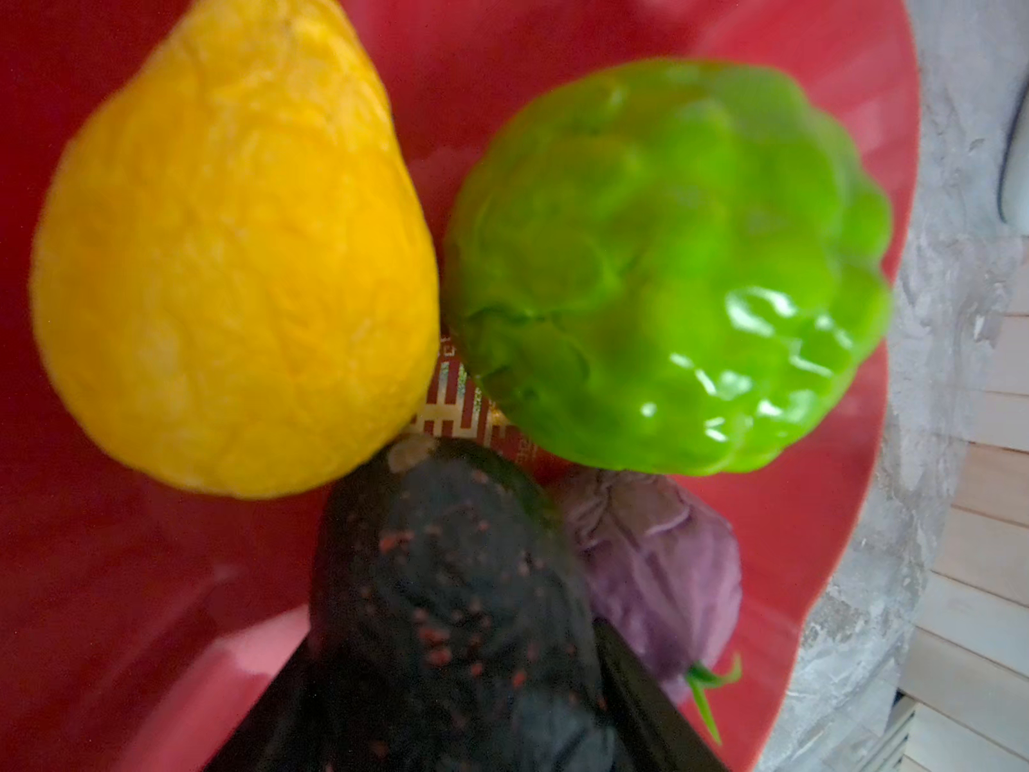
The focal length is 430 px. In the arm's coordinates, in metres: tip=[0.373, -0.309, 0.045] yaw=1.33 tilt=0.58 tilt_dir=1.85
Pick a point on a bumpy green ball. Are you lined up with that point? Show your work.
Bumpy green ball: pixel (666, 301)
Going straight down, the gripper lands at: (403, 578)
Offset right in the image ~ 0.013 m
Offset up in the image ~ 0.069 m
Image right, in the arm's axes = (cos(yaw), sin(yaw)) = (cos(1.33), sin(1.33)) = (0.238, 0.971)
Image up, in the arm's axes = (-sin(yaw), cos(yaw)) = (-0.971, 0.238)
Move = offset right * image right + offset up * image up = 0.013 * (0.238, 0.971) + 0.069 * (-0.971, 0.238) = (-0.064, 0.029) m
Target = tip + move = (0.373, -0.309) + (-0.064, 0.029) = (0.309, -0.280) m
Length of the move = sqrt((-0.064)**2 + 0.029**2) = 0.070 m
Lined up (within 0.02 m)? 0.070 >= 0.02, so no
